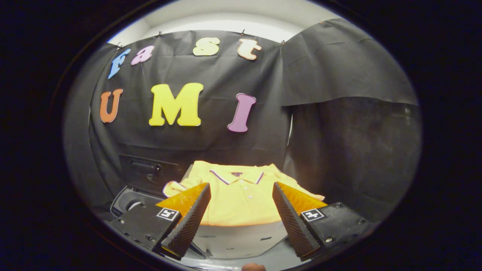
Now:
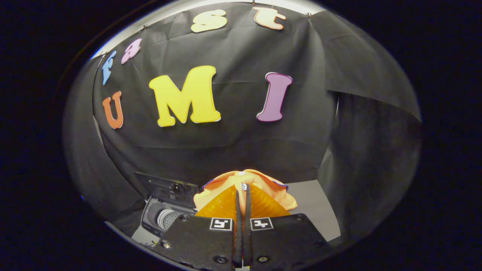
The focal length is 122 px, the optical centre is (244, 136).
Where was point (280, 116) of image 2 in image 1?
[246, 128]
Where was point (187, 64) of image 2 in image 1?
[184, 80]
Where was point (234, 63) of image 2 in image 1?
[216, 85]
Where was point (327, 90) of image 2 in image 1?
[281, 107]
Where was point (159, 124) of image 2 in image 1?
[150, 123]
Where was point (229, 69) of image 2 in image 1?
[212, 88]
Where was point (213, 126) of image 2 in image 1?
[193, 130]
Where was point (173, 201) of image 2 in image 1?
[149, 190]
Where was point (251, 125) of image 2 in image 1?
[223, 134]
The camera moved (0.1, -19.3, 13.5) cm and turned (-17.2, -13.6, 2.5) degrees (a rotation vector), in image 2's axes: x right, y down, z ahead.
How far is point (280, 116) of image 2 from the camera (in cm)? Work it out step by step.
In image 1: (246, 128)
Lens distortion: too large to triangulate
Depth by eye: about 59.0 cm
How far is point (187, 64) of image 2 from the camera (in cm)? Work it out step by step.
In image 1: (184, 80)
Lens distortion: too large to triangulate
Depth by eye: about 41.1 cm
